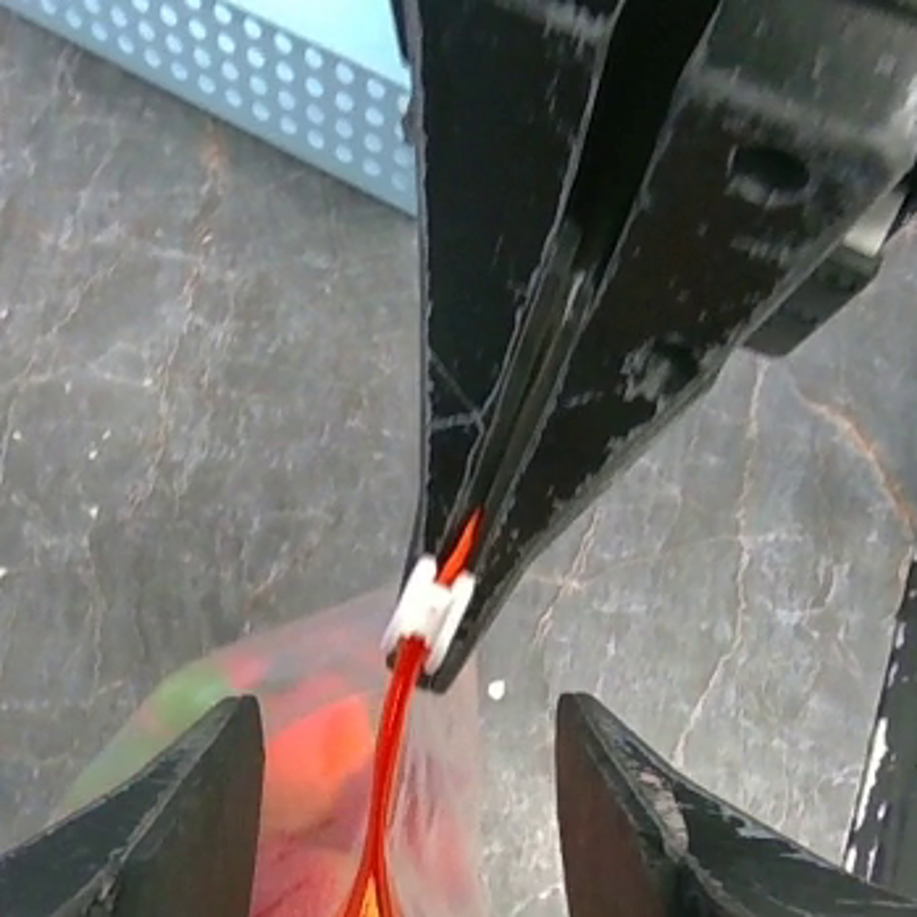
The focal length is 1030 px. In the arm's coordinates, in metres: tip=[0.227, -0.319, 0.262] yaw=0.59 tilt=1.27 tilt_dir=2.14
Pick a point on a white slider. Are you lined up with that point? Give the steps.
White slider: pixel (424, 613)
Going straight down, the gripper lands at: (369, 890)
Gap right in the image: about 0.003 m
Gap up in the image: about 0.019 m
Image right, in the arm's axes = (cos(yaw), sin(yaw)) = (cos(0.59), sin(0.59)) = (0.831, 0.556)
Image up, in the arm's axes = (-sin(yaw), cos(yaw)) = (-0.556, 0.831)
Move = gap right * image right + gap up * image up = 0.003 * (0.831, 0.556) + 0.019 * (-0.556, 0.831) = (-0.008, 0.017) m
New position = tip + move = (0.227, -0.319) + (-0.008, 0.017) = (0.219, -0.302) m
Distance to move = sqrt((-0.008)^2 + 0.017^2) = 0.019 m
Lined up (within 0.02 m)? 0.019 < 0.02, so yes
